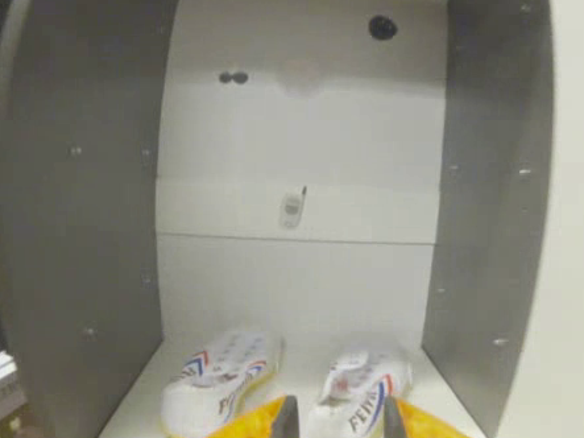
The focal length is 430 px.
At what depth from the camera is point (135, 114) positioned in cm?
41.5

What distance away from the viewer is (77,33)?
27.7cm

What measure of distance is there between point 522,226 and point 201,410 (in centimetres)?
29.8

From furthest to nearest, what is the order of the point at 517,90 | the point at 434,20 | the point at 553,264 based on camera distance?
1. the point at 434,20
2. the point at 517,90
3. the point at 553,264

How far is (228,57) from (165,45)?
8.1 cm

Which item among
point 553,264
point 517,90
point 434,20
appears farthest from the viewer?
point 434,20

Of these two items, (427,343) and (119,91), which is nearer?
(119,91)

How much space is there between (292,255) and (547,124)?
0.327 metres

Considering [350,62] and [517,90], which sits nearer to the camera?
[517,90]

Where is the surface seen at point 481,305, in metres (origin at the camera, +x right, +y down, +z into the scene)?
(0.170, 0.090, 0.358)

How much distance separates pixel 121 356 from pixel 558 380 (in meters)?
0.377

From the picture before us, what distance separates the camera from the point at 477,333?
0.357 metres

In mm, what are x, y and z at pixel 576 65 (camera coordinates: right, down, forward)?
(186, -123, 228)

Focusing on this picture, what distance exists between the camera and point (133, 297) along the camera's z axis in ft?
1.396

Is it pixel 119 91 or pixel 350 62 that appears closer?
pixel 119 91

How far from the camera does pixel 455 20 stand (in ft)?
1.480

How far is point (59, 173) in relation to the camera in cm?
28.5

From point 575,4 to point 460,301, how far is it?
1.087 ft

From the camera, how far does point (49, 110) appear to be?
10.30 inches

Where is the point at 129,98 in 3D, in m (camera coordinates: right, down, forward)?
(-0.165, -0.136, 0.397)

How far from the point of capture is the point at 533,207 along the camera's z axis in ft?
0.936

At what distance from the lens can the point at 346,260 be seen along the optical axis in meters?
0.505

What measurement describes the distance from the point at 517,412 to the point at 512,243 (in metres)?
0.158
